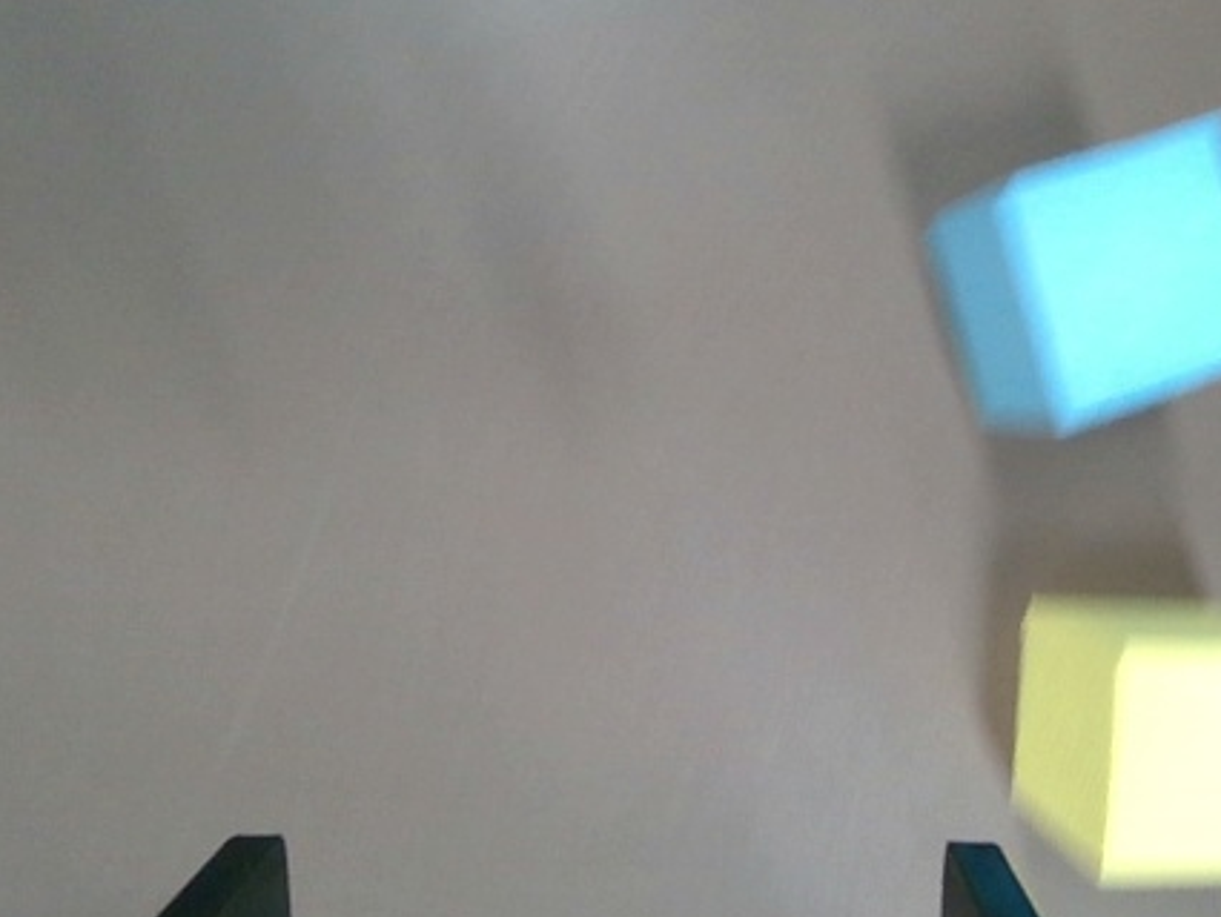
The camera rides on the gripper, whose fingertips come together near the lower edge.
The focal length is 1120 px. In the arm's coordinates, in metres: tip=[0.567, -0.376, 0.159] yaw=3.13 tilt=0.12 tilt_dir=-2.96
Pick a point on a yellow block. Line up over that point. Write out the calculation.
Yellow block: pixel (1176, 729)
Where the gripper would land: (586, 660)
Error right in the image ~ 0.149 m
Error up in the image ~ -0.011 m
Image right, in the arm's axes = (cos(yaw), sin(yaw)) = (cos(3.13), sin(3.13)) = (-1.000, 0.012)
Image up, in the arm's axes = (-sin(yaw), cos(yaw)) = (-0.012, -1.000)
Move = error right * image right + error up * image up = 0.149 * (-1.000, 0.012) + (-0.011) * (-0.012, -1.000) = (-0.149, 0.013) m
Target = tip + move = (0.567, -0.376) + (-0.149, 0.013) = (0.418, -0.363) m
Length of the move = sqrt((-0.149)**2 + 0.013**2) = 0.150 m
Lined up before moving (within 0.02 m)? 0.150 >= 0.02, so no
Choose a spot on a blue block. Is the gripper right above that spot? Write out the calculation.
Blue block: pixel (1107, 273)
Where the gripper would land: (586, 660)
Error right in the image ~ 0.130 m
Error up in the image ~ 0.105 m
Image right, in the arm's axes = (cos(yaw), sin(yaw)) = (cos(3.13), sin(3.13)) = (-1.000, 0.012)
Image up, in the arm's axes = (-sin(yaw), cos(yaw)) = (-0.012, -1.000)
Move = error right * image right + error up * image up = 0.130 * (-1.000, 0.012) + 0.105 * (-0.012, -1.000) = (-0.131, -0.103) m
Target = tip + move = (0.567, -0.376) + (-0.131, -0.103) = (0.436, -0.479) m
Length of the move = sqrt((-0.131)**2 + (-0.103)**2) = 0.167 m
Lined up (within 0.02 m)? 0.167 >= 0.02, so no
